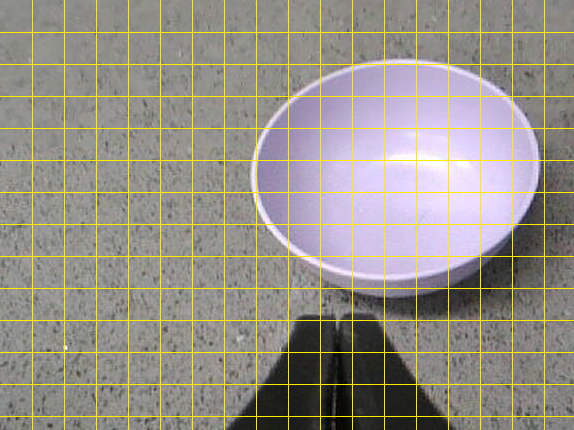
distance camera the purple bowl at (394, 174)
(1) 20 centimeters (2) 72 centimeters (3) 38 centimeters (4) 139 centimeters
3
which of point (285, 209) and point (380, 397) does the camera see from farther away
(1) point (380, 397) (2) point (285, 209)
2
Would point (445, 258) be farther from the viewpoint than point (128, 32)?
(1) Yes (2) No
2
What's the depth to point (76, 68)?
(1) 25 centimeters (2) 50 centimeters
2
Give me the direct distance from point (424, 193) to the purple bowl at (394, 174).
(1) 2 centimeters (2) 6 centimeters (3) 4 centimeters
1
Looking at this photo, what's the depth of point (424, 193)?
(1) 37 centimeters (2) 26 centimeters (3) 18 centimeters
1
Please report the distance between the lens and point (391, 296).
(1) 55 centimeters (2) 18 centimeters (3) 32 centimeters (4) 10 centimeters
3
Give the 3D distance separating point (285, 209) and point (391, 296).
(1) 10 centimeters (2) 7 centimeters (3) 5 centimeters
2
